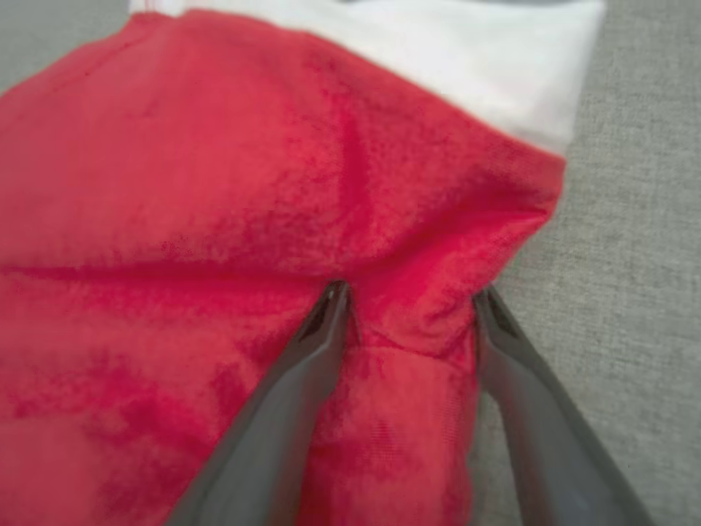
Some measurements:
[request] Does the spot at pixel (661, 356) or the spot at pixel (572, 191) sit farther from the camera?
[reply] The spot at pixel (572, 191) sits farther back.
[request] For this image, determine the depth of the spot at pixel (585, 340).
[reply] It's 8.4 cm away.
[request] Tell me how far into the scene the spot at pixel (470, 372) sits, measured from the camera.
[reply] The camera is 9.0 cm from the spot at pixel (470, 372).
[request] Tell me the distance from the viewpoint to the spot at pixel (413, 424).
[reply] 8.5 cm or so.
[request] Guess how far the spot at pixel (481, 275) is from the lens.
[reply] It's about 9.4 cm away.
